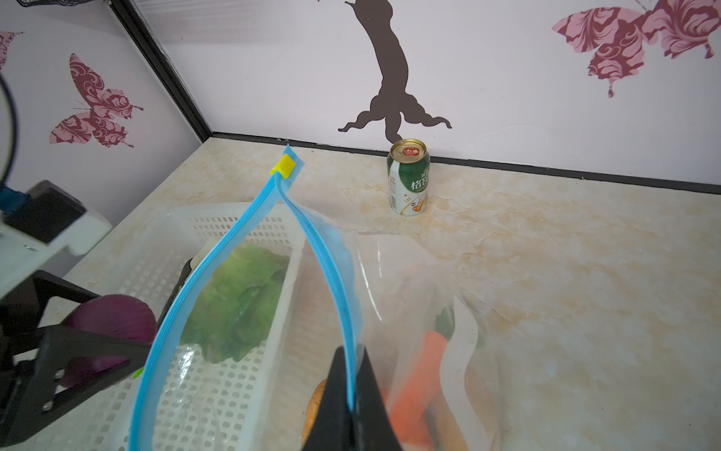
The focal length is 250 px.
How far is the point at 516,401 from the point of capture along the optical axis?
0.898ft

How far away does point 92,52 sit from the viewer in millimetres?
538

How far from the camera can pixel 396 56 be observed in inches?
18.16

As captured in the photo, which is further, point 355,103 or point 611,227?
point 355,103

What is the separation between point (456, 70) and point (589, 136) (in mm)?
250

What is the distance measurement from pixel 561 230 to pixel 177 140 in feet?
2.988

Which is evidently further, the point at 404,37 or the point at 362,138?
the point at 362,138

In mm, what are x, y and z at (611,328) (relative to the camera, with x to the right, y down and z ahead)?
(308, 127, 298)

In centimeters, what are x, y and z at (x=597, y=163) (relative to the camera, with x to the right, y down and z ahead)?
(44.5, -8.5, 45.3)

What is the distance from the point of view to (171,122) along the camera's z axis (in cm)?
70.4

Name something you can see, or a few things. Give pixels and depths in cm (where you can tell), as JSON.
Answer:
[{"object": "orange carrot", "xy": [421, 371]}, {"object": "blue zipper", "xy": [324, 254], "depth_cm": 9.7}, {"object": "yellow slider", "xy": [284, 165]}]

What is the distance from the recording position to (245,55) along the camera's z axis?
563 mm

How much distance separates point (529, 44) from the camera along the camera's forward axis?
38.3 centimetres

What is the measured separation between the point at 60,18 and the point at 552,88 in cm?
91.1

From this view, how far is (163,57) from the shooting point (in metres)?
0.639

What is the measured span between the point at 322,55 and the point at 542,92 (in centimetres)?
40.0

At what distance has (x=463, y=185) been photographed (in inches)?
18.43

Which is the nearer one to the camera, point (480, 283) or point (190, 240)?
point (480, 283)
